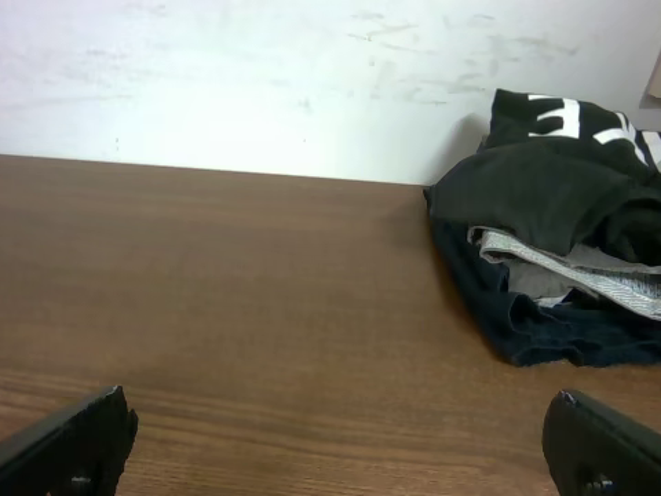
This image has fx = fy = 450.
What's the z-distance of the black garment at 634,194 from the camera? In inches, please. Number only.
13.5

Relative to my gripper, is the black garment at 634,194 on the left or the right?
right

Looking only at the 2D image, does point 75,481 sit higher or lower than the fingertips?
lower

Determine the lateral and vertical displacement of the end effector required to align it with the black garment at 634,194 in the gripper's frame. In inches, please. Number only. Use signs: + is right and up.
(8.9, -1.4)

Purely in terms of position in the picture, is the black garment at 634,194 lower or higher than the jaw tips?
higher

